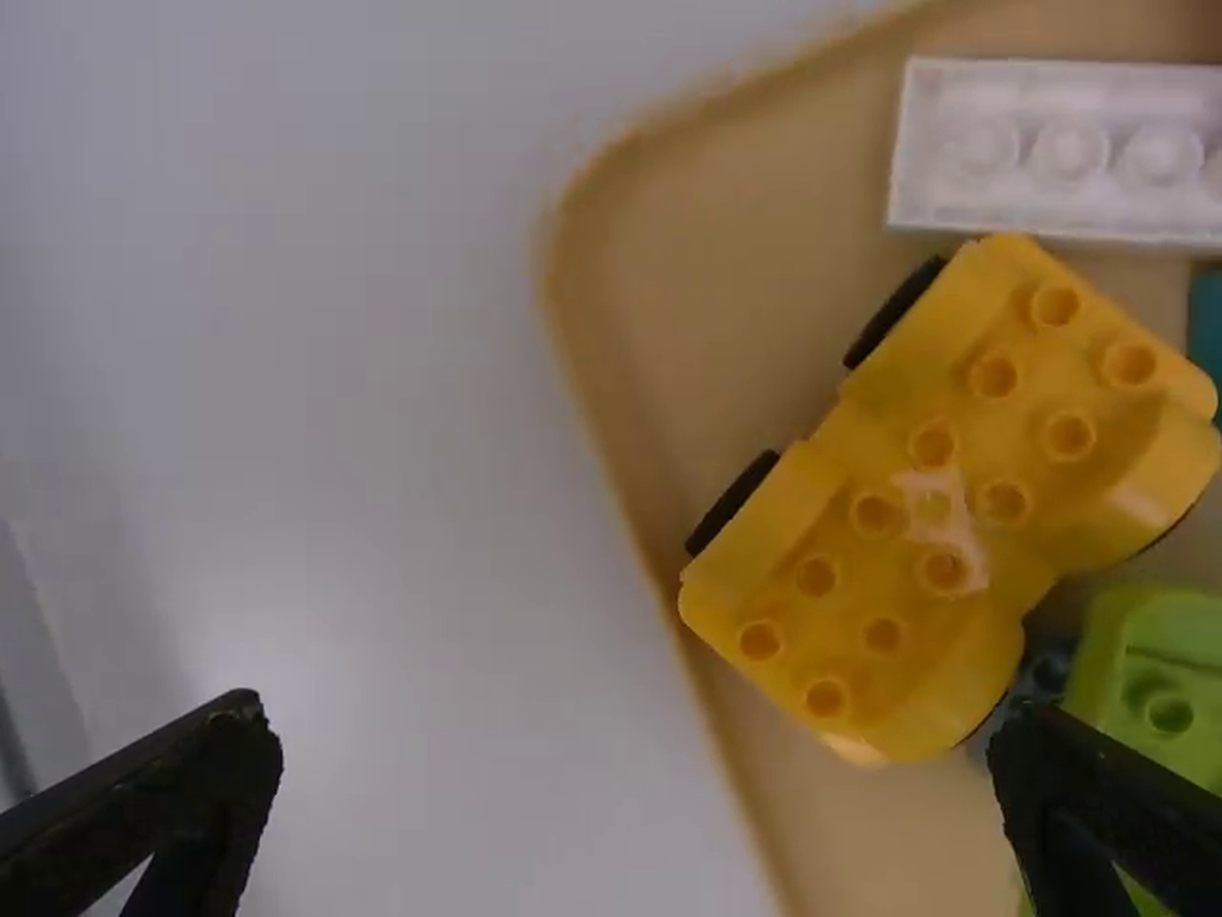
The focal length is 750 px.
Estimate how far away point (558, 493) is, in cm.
17.4
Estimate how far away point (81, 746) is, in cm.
19.6
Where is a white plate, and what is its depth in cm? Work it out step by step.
Pixel: (1051, 149)
Endpoints: (1053, 240), (1059, 62)
Size in pixels = sqrt((1059 - 1053)**2 + (240 - 62)**2) = 178 px
Real size ~ 3.4 cm
Depth = focal length * real size / size in pixels = 750 * 3.4 / 178 = 14.3 cm
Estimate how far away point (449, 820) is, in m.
0.181
